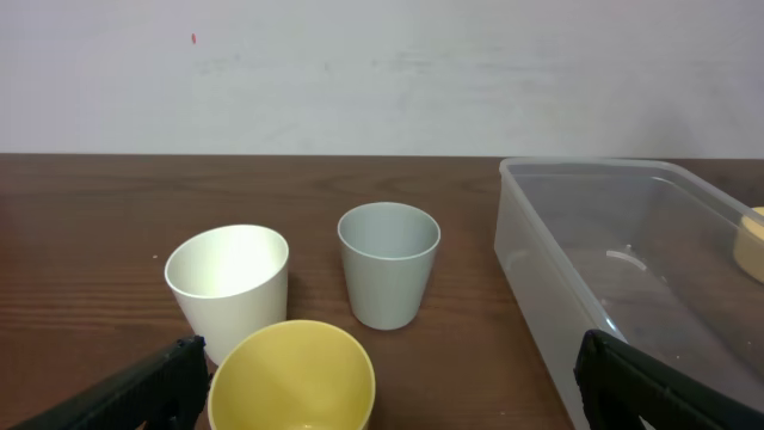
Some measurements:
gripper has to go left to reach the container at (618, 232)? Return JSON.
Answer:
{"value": false}
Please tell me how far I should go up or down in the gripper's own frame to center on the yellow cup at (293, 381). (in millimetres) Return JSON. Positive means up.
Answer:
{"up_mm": -115}
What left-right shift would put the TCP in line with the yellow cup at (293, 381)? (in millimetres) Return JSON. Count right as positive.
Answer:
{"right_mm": -53}
